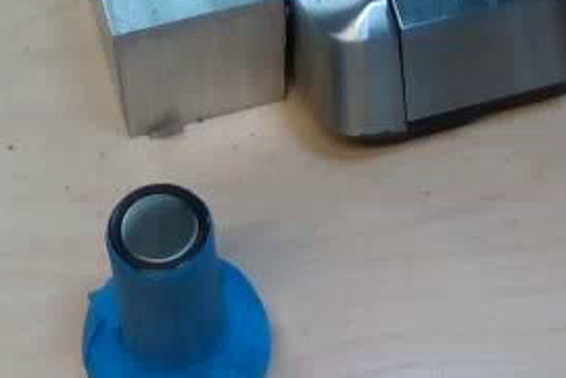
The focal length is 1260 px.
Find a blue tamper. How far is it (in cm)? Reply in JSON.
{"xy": [176, 339], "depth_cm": 31.4}
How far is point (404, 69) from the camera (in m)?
0.356
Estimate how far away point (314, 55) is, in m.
0.361
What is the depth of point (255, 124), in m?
0.395
